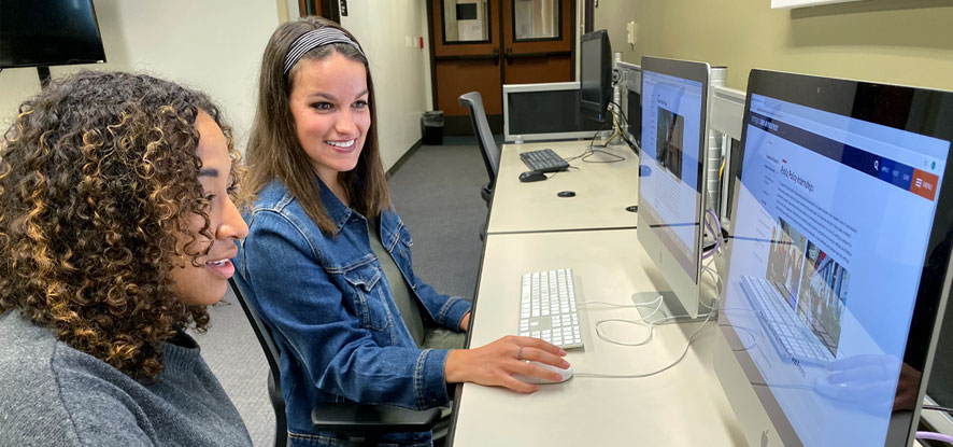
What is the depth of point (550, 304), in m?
1.186
